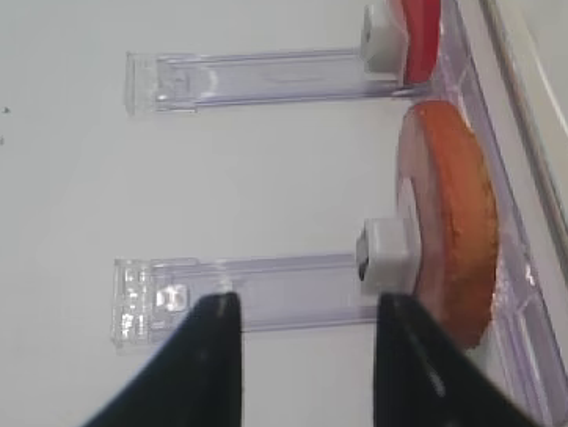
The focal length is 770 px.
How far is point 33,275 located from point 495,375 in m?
0.204

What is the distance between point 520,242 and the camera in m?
0.354

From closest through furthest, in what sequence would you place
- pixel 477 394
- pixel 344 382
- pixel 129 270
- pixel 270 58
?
pixel 477 394, pixel 344 382, pixel 129 270, pixel 270 58

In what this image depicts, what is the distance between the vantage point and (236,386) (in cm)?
11.3

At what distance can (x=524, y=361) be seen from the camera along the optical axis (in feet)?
1.073

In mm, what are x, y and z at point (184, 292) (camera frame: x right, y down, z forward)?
(-44, 35, 345)

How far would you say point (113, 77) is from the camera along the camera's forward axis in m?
0.410

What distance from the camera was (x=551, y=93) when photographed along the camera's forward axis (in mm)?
403

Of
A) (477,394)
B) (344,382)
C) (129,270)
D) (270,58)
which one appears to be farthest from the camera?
(270,58)

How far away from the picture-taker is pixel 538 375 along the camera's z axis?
0.324 m

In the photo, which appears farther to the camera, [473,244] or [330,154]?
[330,154]

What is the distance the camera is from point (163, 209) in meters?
0.368

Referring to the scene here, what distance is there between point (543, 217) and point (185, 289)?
17.0 cm

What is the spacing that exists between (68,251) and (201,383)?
0.281 meters

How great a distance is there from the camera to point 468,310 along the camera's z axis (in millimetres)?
268

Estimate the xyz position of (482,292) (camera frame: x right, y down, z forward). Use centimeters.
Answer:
(6.7, 2.7, 26.3)

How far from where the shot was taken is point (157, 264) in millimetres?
352

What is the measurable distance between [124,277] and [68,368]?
0.147 ft

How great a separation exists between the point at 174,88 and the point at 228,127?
0.129 ft

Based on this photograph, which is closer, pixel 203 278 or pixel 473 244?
pixel 473 244

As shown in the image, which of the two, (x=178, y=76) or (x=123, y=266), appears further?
(x=178, y=76)

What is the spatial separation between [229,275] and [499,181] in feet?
0.447

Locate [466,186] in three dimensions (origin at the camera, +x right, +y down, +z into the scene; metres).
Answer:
(0.062, -0.009, 0.258)
